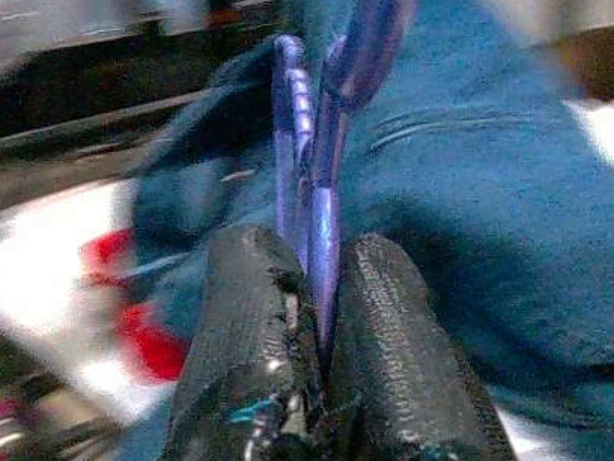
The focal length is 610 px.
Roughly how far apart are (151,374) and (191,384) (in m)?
0.384

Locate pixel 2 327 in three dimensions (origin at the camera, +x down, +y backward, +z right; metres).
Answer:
(0.081, -0.492, -0.253)

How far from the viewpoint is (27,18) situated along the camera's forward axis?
286 millimetres

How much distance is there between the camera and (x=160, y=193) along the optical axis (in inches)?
12.32

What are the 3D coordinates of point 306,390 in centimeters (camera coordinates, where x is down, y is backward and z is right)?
(1.6, -6.2, 0.0)

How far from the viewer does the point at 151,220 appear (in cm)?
32.0

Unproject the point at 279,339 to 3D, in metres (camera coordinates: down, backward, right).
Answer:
(0.012, -0.065, -0.003)

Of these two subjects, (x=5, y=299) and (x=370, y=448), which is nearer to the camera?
(x=370, y=448)

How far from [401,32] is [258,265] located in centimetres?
3.3

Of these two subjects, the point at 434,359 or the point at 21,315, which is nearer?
the point at 434,359

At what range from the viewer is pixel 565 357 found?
0.851ft

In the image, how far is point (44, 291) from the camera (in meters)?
0.535

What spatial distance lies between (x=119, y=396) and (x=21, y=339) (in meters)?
0.125

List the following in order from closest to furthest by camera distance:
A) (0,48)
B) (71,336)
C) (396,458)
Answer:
(396,458), (0,48), (71,336)

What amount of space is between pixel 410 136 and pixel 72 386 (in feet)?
1.023

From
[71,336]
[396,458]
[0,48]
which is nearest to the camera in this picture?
[396,458]

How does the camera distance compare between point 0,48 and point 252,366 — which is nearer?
point 252,366

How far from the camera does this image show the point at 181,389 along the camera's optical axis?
0.215 ft

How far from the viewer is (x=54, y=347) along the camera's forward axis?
473mm

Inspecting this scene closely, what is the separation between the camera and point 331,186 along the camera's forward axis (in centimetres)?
8.2

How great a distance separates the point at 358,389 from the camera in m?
0.065
